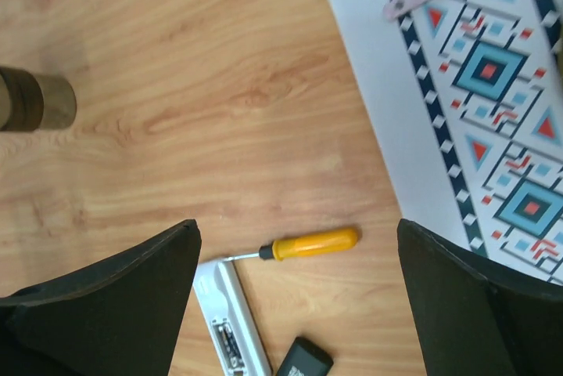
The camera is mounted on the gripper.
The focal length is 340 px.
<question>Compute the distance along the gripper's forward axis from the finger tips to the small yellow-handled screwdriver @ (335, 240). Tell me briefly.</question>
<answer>Estimated 58 millimetres.</answer>
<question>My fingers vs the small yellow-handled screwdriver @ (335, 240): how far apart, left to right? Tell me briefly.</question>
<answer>About 35 millimetres to the right.</answer>
